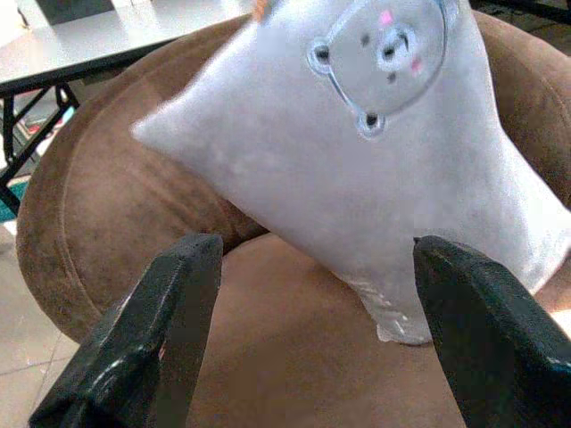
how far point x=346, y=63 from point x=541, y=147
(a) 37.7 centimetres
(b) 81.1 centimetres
(a) 37.7 centimetres
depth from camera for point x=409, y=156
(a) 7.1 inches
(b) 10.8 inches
(b) 10.8 inches
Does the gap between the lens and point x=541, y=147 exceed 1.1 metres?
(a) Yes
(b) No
(b) No
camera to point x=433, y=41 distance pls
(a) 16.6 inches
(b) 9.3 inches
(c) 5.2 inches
(b) 9.3 inches
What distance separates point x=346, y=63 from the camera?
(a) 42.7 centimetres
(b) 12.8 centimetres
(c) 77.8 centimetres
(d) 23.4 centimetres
(d) 23.4 centimetres
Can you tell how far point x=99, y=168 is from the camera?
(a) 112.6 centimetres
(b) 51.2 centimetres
(b) 51.2 centimetres
